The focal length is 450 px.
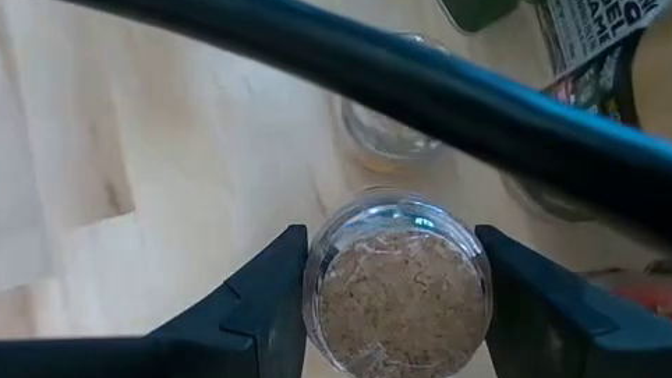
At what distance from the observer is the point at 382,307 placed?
8.5cm

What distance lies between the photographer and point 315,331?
8.7cm

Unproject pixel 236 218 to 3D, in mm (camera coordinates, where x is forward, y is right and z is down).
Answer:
(229, -50, 15)

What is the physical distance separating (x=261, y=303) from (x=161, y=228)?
0.576 feet

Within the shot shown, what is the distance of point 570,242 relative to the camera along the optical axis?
18.6 cm

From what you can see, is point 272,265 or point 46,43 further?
point 46,43

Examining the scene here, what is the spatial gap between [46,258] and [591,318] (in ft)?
0.79

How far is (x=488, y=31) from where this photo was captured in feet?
0.64

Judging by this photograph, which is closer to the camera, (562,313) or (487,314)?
(562,313)

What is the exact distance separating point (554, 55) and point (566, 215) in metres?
0.07

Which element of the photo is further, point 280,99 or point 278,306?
point 280,99

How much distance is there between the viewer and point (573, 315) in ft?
0.21

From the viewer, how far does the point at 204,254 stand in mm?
227

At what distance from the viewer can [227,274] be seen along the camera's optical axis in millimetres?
227

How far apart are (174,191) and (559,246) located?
0.594 feet

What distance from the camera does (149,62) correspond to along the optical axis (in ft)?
0.77

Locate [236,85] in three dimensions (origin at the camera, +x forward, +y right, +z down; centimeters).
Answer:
(23.6, -5.2, -5.4)
